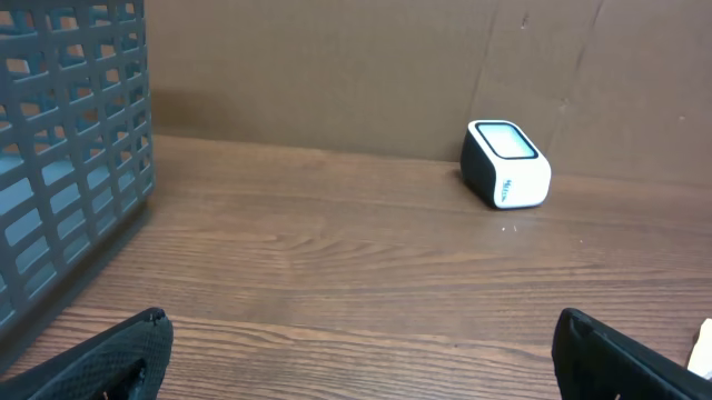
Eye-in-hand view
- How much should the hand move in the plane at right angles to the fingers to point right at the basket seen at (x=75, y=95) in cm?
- 20.8 cm to the left; 2.6 cm up
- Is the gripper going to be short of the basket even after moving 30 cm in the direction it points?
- No
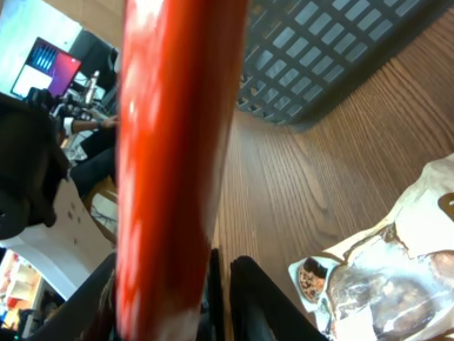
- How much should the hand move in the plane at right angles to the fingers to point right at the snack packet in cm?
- 20.0 cm to the right; 15.1 cm down
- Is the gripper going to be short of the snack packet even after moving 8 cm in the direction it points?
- Yes
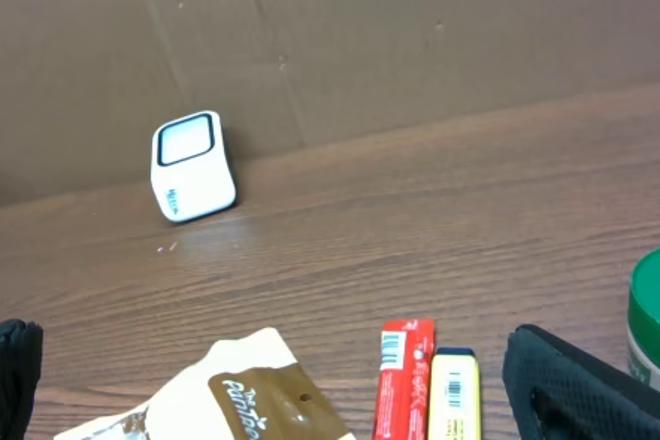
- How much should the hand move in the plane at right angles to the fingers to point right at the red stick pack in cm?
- 7.3 cm to the right; 15.4 cm down
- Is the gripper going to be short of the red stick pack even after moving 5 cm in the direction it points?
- Yes
